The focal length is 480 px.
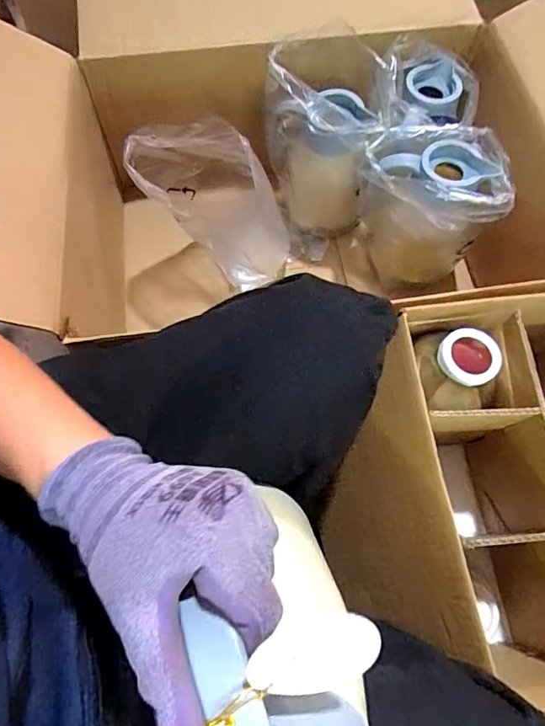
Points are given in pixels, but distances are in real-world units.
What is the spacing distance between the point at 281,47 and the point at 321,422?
1.978ft

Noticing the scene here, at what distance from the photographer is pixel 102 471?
249 mm

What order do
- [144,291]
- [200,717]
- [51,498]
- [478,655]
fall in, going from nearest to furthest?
[200,717]
[51,498]
[478,655]
[144,291]

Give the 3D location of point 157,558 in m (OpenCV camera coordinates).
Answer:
(-0.051, 0.086, 0.213)

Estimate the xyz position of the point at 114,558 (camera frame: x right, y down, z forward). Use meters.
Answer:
(-0.073, 0.089, 0.220)

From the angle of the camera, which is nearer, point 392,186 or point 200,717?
point 200,717

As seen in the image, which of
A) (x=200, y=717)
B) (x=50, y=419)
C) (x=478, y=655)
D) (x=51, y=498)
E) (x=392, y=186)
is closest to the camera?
(x=200, y=717)

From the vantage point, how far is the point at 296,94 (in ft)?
2.333

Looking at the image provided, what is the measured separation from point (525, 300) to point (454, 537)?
0.856 feet

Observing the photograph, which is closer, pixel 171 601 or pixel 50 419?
pixel 171 601

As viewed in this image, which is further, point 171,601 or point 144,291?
point 144,291

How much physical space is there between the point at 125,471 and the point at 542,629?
1.789 ft

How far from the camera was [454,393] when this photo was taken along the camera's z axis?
525 millimetres

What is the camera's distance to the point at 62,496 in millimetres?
245

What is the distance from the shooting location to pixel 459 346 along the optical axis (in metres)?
0.500

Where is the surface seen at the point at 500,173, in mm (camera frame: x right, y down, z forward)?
(320, -267, 670)

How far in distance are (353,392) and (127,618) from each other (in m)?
0.254

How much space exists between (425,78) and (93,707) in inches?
34.91

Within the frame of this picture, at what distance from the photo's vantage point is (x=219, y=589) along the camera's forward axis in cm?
20.9

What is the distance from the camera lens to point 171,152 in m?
0.669

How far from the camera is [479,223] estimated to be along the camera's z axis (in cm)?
68.5

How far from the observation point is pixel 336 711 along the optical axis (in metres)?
0.239

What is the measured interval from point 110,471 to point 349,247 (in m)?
0.743
